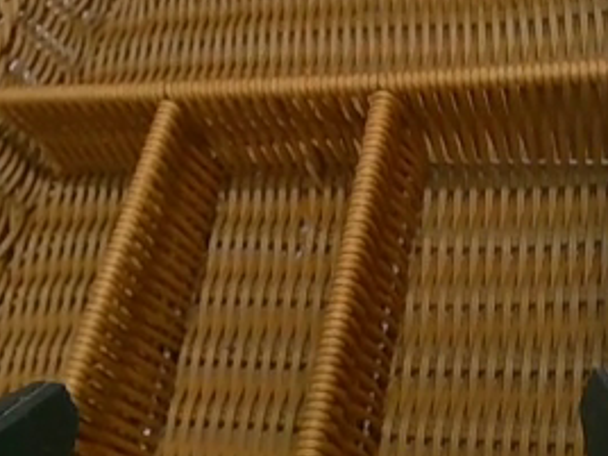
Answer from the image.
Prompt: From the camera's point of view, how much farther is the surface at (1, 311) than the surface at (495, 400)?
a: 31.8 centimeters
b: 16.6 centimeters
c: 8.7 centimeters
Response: c

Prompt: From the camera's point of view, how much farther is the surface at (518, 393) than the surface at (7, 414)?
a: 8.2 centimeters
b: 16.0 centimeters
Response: b

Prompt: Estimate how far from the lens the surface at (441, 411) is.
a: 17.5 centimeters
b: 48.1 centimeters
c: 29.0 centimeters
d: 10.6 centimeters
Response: c

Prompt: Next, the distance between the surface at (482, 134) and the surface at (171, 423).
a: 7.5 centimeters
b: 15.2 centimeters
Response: b

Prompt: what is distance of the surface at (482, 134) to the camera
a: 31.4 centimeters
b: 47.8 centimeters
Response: a

